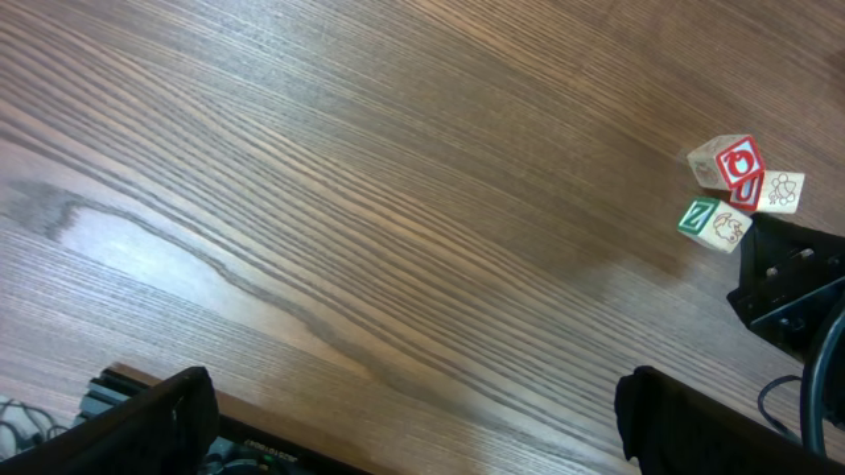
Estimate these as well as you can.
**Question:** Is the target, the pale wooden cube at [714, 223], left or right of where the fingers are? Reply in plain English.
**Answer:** My answer: right.

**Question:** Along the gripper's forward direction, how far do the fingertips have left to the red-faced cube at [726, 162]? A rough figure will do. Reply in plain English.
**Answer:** 9 inches from the fingertips.

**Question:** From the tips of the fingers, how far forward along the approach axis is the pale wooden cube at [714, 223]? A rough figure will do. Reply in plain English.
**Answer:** About 8 inches.

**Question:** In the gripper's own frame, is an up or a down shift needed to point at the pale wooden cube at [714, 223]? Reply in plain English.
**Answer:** You'd move down.

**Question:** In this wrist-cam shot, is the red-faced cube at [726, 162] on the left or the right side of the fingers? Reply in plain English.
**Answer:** Pretty sure it's right.

